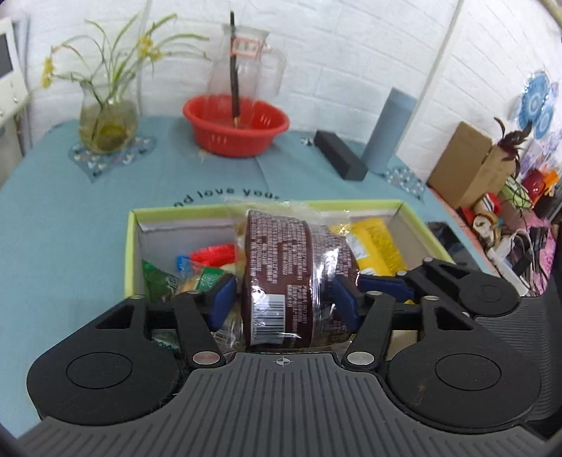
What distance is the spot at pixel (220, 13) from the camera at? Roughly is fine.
36 centimeters or so.
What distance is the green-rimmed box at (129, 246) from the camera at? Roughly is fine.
15 centimeters or so.
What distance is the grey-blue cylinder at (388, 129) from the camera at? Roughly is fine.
47 centimeters or so.
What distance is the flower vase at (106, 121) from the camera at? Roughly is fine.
32 centimeters or so.
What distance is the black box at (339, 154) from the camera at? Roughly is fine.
48 centimeters or so.
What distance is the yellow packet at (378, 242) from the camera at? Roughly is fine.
23 centimeters or so.
